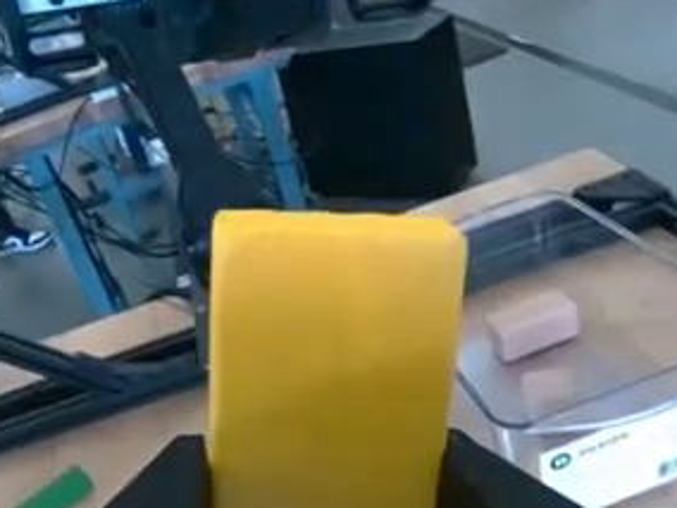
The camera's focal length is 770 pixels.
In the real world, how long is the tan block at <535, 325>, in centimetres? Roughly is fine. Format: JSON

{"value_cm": 7}

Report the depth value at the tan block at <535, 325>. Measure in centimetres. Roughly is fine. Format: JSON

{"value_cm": 57}

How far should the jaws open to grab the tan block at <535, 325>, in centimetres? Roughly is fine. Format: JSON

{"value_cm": 4}

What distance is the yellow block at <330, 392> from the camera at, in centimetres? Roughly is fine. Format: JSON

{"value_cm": 9}

